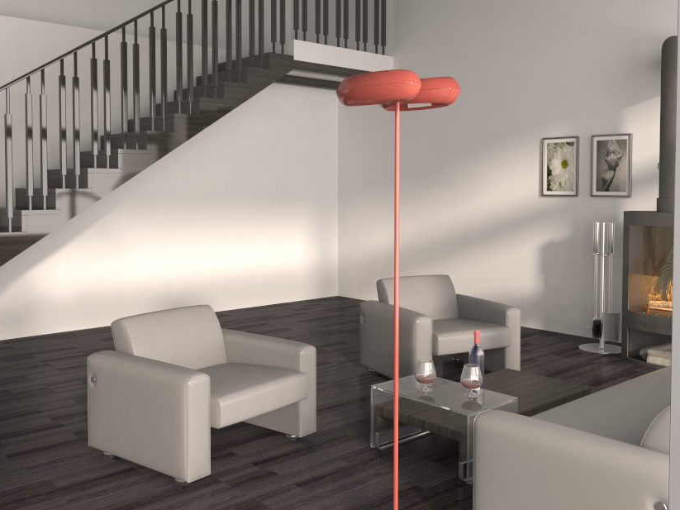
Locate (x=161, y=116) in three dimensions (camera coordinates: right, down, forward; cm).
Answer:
(-166, -129, 681)

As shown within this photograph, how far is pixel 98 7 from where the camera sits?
27.3ft

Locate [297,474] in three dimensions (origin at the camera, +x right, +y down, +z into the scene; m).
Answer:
(-0.21, 1.09, 3.72)

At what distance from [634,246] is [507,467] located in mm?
3635

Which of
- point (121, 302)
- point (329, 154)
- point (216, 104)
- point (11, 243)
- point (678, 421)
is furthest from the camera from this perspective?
point (329, 154)

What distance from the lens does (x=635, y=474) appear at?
7.91 feet

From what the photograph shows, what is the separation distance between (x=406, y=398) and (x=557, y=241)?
11.9 feet

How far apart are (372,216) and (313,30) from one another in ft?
8.99

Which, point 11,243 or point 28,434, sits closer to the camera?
point 28,434

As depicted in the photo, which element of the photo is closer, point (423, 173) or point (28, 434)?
point (28, 434)

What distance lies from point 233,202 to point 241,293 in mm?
1078

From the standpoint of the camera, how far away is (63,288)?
731cm

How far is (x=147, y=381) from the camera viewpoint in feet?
12.0

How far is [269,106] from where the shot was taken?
28.7ft

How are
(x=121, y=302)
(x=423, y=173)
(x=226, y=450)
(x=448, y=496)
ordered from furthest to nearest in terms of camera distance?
(x=423, y=173) → (x=121, y=302) → (x=226, y=450) → (x=448, y=496)

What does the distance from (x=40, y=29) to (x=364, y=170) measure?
4.01 meters

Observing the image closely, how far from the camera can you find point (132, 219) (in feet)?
25.3

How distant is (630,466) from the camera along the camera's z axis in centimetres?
243

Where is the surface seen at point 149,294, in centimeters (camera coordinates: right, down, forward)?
(-203, 42, 792)

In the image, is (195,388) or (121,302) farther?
(121,302)

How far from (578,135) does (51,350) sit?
5211mm

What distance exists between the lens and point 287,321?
25.7 feet

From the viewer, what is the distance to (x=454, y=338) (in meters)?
5.13
